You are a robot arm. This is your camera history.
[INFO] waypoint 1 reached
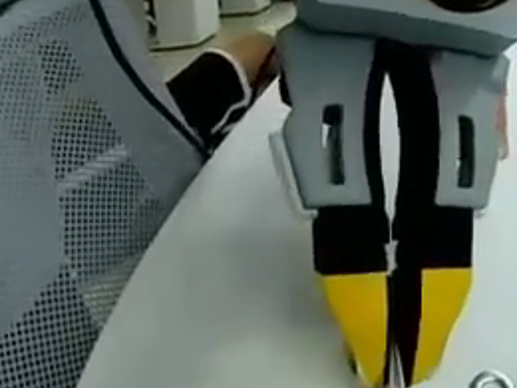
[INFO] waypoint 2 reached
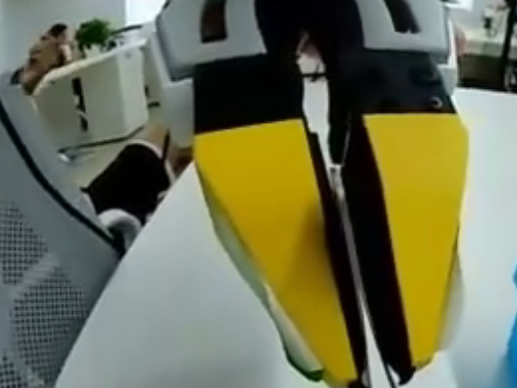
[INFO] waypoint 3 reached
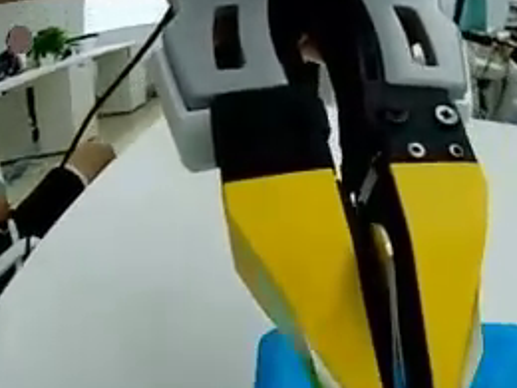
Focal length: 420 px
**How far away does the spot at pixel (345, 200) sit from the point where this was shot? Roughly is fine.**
Maybe 8 cm.

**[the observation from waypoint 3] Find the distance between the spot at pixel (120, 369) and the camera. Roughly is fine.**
About 22 cm.

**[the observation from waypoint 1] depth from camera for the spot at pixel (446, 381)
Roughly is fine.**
It's 14 cm away.

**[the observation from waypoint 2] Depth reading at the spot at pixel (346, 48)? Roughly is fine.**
The spot at pixel (346, 48) sits about 10 cm away.

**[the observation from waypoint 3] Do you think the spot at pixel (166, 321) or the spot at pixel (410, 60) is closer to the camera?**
The spot at pixel (410, 60), I think.

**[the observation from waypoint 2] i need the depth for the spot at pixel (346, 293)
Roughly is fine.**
The camera is 7 cm from the spot at pixel (346, 293).

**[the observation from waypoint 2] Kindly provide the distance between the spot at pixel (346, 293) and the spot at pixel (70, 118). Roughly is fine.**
Around 391 cm, point to point.

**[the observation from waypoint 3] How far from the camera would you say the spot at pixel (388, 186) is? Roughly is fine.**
Approximately 8 cm.

